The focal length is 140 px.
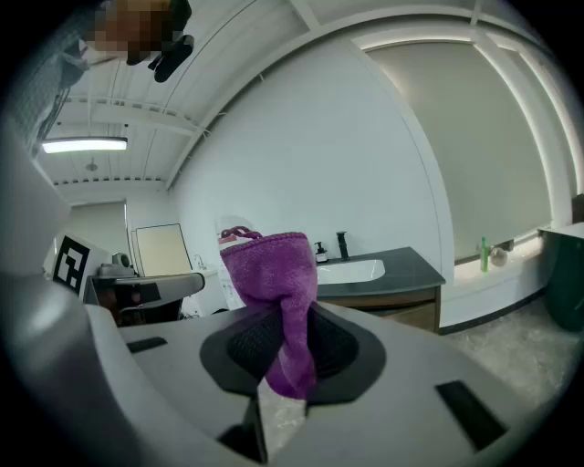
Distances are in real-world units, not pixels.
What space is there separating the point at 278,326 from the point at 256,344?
2.5 cm

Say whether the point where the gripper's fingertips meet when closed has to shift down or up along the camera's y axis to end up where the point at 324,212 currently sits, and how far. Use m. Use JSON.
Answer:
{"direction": "up", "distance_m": 0.196}

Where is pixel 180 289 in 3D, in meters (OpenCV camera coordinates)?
(-0.132, 0.066, 0.127)

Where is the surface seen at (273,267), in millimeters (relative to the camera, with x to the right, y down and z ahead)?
(-15, 25, 96)

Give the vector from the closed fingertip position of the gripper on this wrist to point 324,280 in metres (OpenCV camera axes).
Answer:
(0.199, 0.243, 0.720)

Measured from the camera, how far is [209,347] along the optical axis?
0.04 m

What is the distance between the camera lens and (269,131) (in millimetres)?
1076

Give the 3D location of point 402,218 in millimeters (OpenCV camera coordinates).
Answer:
(660, -90, 704)

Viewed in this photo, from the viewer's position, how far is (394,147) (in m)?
0.66

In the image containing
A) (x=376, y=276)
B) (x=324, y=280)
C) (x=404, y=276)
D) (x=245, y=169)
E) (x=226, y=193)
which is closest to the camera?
(x=404, y=276)

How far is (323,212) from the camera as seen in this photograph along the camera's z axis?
947 millimetres

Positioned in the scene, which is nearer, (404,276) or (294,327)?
(294,327)

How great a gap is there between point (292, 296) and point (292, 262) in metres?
0.03

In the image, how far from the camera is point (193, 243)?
218.0 centimetres

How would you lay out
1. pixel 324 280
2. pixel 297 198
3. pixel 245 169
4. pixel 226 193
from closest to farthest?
pixel 324 280 < pixel 297 198 < pixel 245 169 < pixel 226 193

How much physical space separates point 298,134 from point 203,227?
181.6 cm

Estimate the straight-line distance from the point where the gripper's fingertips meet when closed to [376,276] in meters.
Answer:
0.56

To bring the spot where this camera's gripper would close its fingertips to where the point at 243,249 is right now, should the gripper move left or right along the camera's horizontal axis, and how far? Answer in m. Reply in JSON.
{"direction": "left", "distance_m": 0.031}

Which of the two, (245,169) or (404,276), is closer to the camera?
(404,276)

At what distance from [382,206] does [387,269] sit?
1.383ft

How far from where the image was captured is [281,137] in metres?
1.03

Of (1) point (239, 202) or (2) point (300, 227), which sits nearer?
(2) point (300, 227)

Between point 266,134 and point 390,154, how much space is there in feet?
3.37

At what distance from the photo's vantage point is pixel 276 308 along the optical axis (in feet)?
0.29

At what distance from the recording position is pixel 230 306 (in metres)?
1.23

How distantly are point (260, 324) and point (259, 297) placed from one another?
0.03 m

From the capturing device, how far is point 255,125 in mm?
1145
